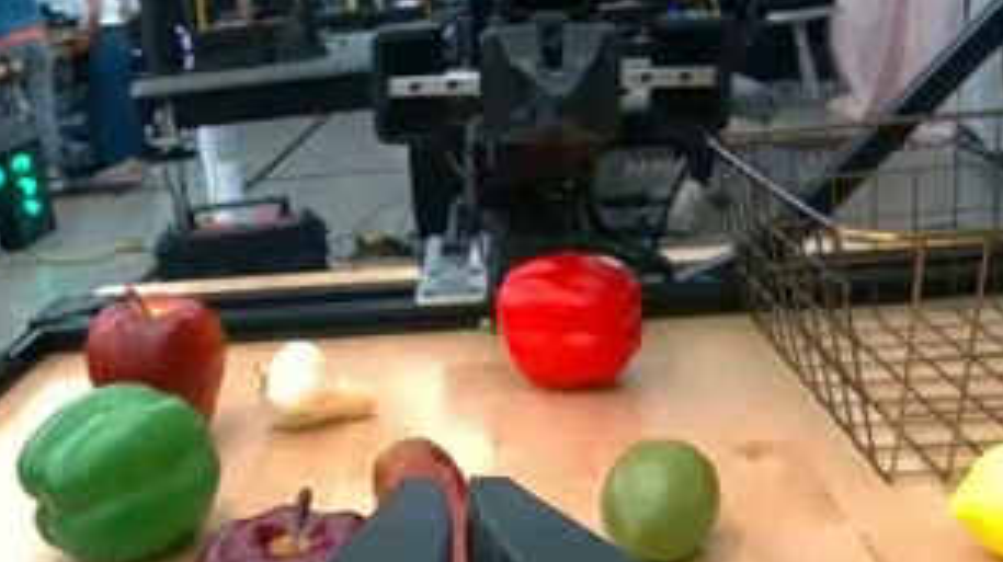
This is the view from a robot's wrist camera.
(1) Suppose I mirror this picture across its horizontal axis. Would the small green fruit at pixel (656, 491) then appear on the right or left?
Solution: right
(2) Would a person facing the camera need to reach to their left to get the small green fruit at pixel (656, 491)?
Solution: yes
